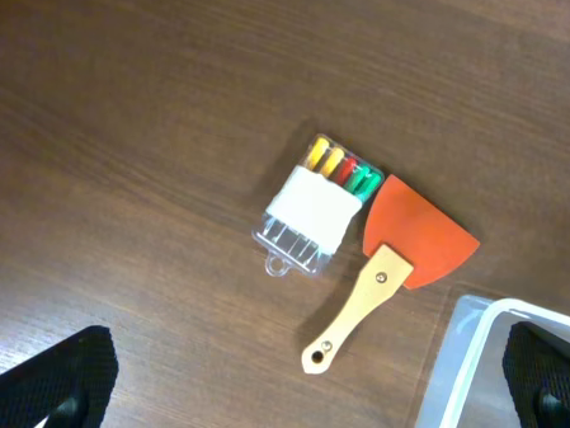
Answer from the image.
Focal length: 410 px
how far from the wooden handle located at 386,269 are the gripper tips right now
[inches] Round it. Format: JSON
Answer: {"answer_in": 11}
